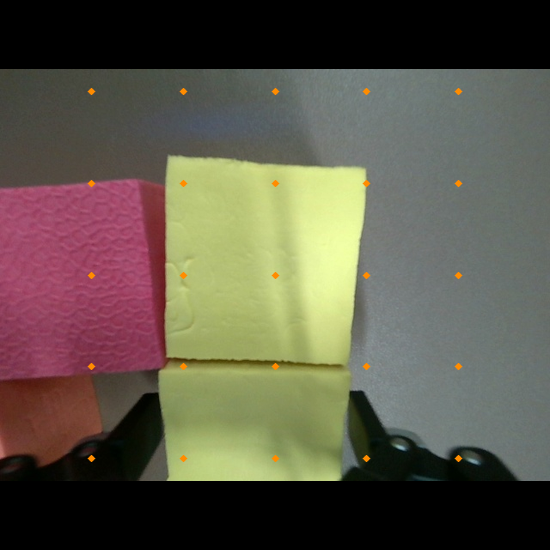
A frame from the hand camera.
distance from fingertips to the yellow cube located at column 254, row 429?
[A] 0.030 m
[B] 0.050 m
B
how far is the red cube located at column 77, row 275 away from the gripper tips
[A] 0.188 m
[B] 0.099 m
B
